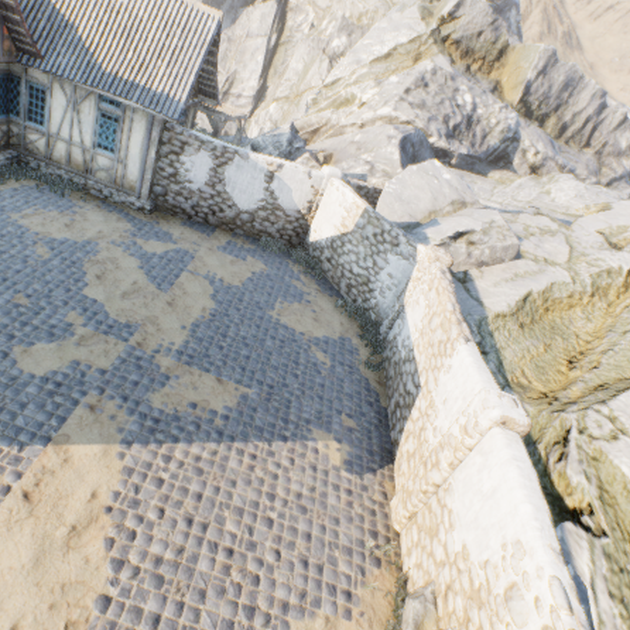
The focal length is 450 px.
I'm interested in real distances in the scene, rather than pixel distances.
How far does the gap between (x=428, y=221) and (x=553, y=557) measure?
1287cm

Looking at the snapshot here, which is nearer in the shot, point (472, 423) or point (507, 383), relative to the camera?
point (472, 423)

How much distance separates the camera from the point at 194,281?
1306 cm

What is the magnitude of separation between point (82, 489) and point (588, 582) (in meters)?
7.28

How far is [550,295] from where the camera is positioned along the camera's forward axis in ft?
45.6

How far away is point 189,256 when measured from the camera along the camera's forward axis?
1423 cm

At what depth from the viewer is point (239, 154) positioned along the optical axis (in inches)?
612

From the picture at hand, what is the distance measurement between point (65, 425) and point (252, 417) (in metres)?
3.65

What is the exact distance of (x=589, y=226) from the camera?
18.1m

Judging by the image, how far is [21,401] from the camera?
296 inches

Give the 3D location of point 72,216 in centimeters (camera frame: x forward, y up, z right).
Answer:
(1346, 307, -762)

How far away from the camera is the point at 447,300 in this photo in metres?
10.9

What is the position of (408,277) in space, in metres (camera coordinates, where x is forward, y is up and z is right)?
(13.70, 1.08, 2.66)

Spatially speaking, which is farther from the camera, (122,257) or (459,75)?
(459,75)

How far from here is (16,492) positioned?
625 cm

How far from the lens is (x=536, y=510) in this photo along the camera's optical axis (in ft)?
19.4

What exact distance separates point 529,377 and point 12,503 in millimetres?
11055

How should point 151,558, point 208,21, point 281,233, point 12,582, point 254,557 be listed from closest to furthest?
point 12,582, point 151,558, point 254,557, point 208,21, point 281,233

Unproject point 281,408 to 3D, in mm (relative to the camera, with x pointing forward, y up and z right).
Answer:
(10067, -2114, -795)

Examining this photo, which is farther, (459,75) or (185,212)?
(459,75)

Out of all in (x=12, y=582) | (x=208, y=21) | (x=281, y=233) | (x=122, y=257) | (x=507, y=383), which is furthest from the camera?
(x=281, y=233)

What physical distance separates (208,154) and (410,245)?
7.45 metres

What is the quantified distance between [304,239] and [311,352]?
6639 millimetres
